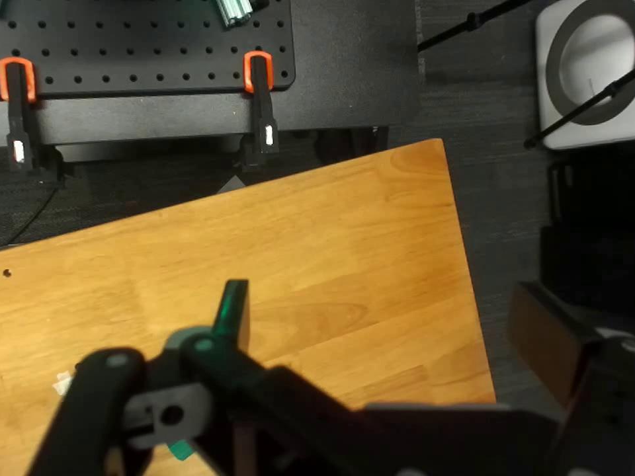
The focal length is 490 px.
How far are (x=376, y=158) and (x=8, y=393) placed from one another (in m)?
0.517

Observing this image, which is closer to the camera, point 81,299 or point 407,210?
point 81,299

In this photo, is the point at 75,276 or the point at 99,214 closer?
the point at 75,276

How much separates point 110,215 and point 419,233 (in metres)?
0.854

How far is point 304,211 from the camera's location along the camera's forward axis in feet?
1.989

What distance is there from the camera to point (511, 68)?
1571 millimetres

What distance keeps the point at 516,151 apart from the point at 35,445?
1517mm

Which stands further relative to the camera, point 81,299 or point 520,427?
point 81,299

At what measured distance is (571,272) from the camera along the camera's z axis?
154.0 cm

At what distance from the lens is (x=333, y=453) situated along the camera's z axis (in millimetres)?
75

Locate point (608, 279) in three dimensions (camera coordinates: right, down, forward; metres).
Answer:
(0.813, 0.118, 1.419)

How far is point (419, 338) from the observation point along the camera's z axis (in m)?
0.667

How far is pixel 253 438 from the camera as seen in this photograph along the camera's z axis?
0.095 meters

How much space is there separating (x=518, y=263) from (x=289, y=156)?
0.846 metres

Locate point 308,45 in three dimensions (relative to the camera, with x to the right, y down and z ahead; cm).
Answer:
(-1.0, -21.2, 53.4)

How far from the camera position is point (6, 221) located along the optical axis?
3.708 feet

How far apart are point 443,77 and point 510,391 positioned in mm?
1045

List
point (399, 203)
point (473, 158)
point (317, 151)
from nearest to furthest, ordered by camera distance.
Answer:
point (399, 203) → point (317, 151) → point (473, 158)

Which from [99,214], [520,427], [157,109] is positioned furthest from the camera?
[99,214]

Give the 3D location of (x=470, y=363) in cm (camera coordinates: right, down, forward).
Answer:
(21.2, 17.6, 69.1)

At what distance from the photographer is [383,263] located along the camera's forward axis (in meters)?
0.643

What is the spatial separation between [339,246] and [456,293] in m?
0.182

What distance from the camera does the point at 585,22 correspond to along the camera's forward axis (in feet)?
4.425
